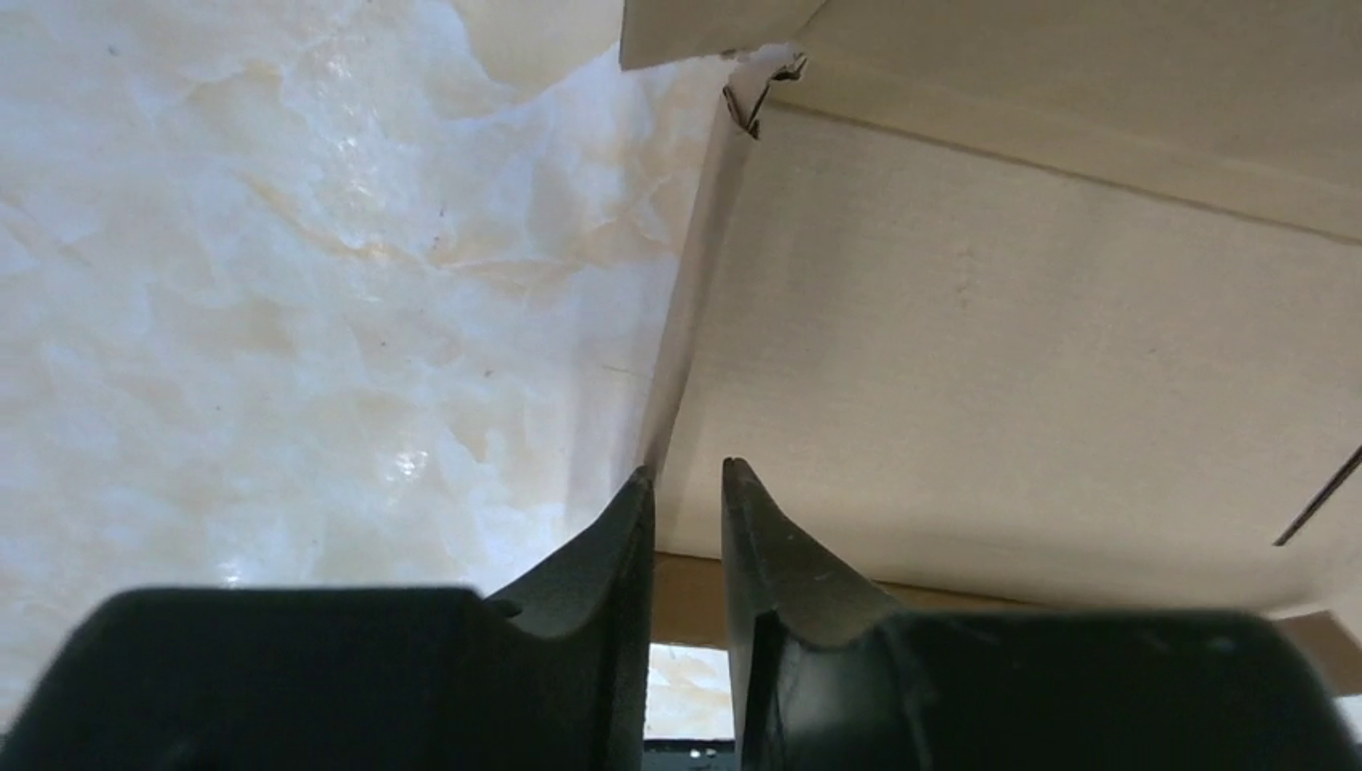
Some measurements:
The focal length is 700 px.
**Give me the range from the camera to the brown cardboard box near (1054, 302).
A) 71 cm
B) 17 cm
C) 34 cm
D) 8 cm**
B

